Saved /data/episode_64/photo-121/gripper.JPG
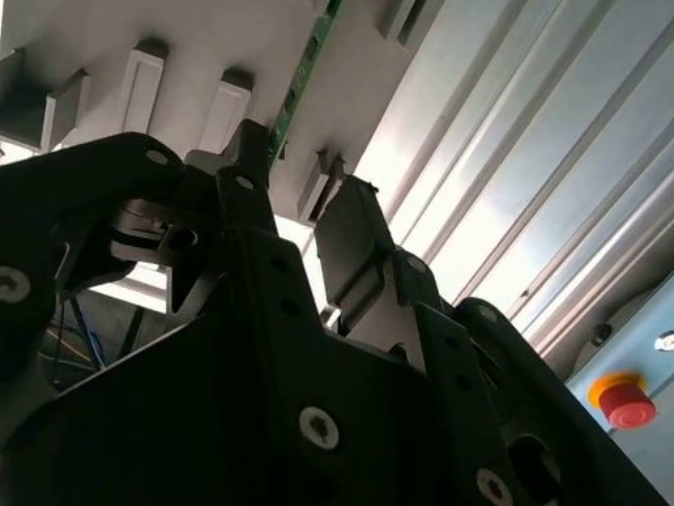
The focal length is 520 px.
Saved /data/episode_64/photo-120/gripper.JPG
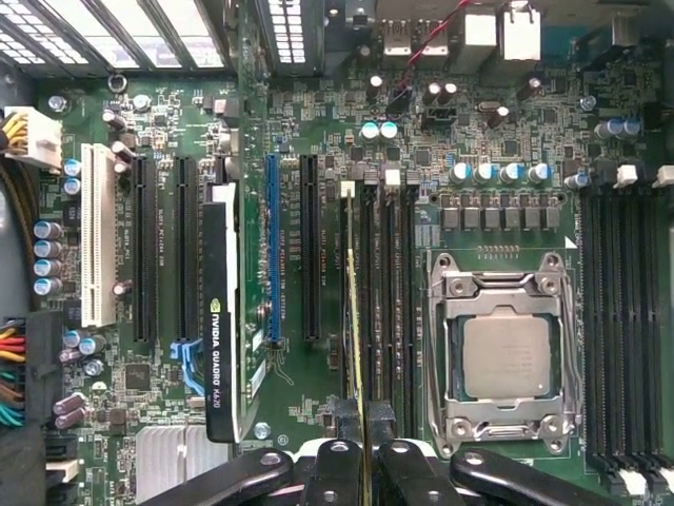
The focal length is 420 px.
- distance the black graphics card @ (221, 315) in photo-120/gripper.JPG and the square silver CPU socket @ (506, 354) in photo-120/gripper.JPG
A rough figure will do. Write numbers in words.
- six inches
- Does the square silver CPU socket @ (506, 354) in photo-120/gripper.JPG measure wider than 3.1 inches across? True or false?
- false
